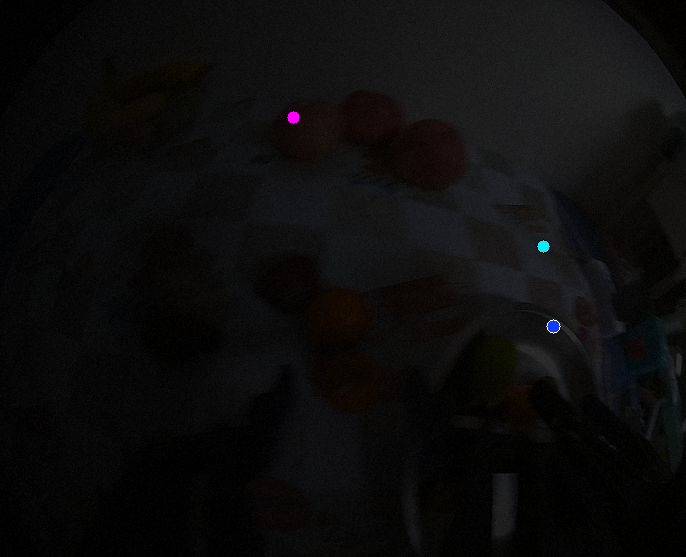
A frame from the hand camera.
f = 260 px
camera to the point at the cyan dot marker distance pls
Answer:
Approx. 266 mm
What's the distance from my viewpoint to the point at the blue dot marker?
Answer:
Approx. 185 mm
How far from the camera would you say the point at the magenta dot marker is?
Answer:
Approx. 197 mm
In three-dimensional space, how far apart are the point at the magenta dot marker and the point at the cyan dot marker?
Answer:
Approx. 326 mm
